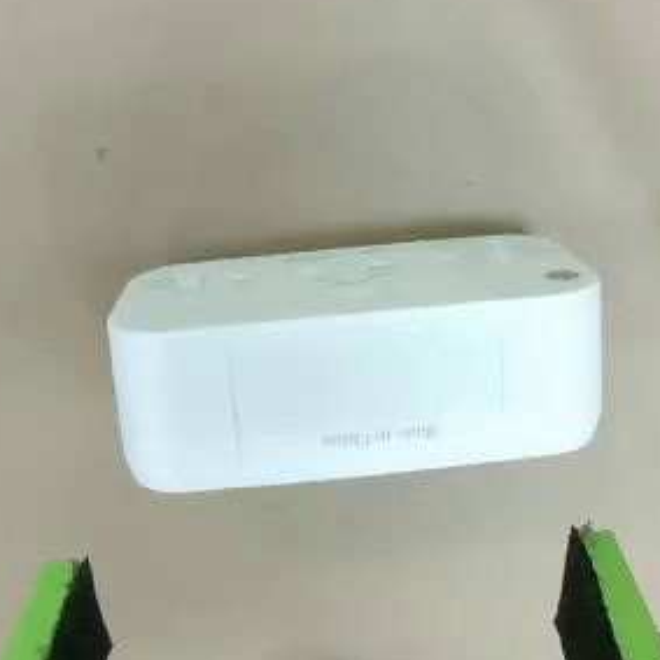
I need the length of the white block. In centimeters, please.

13.0 cm

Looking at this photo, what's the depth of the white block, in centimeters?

21.2 cm

